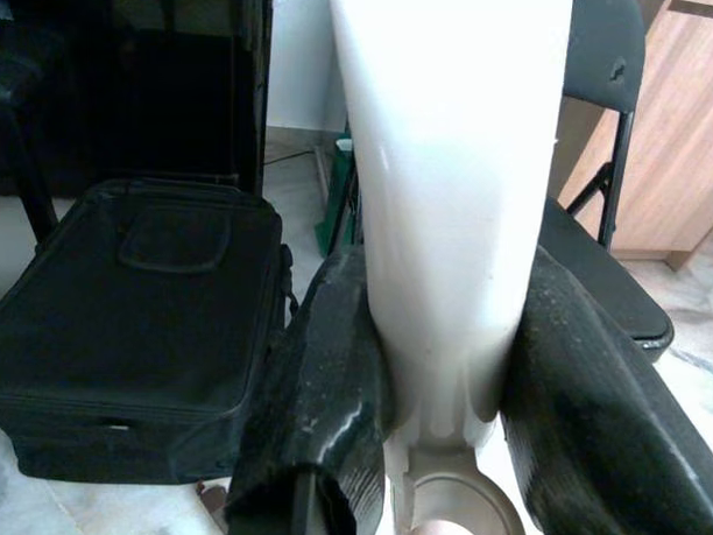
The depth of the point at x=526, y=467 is 0.063 m.
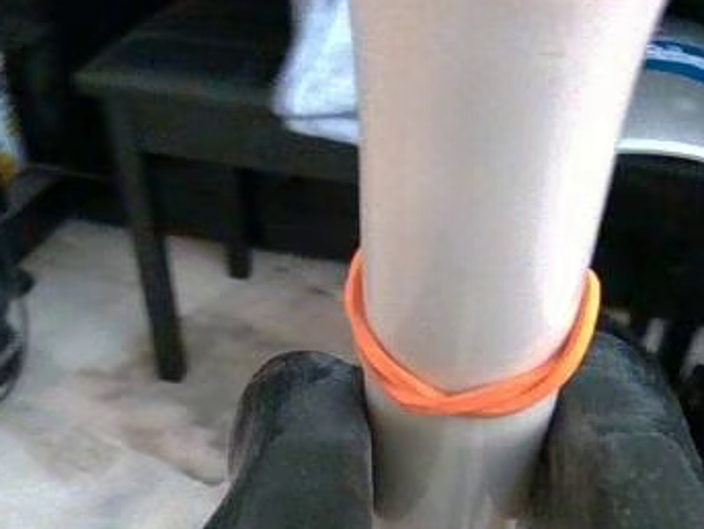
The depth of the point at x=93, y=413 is 1.073 m.
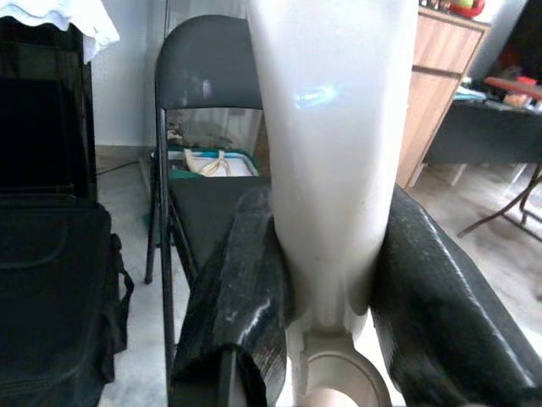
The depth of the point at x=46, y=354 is 0.521 m.
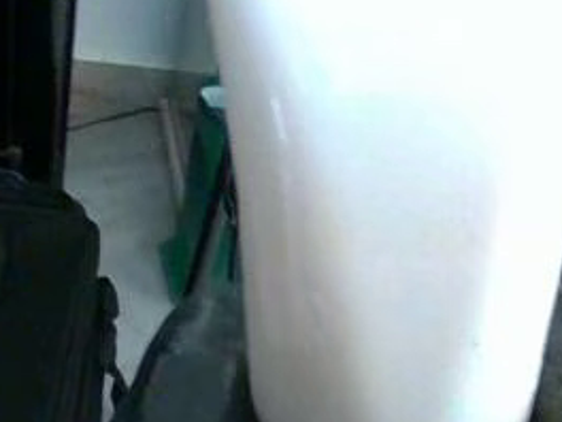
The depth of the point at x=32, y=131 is 0.972 m.
